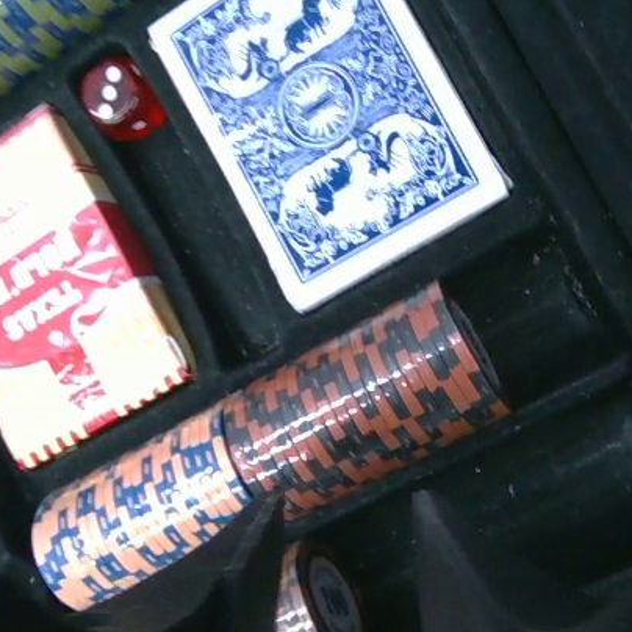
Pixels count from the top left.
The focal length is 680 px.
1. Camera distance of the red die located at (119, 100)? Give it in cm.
Approximately 19.5 cm.
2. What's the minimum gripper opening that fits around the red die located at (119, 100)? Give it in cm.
Close to 1.9 cm.
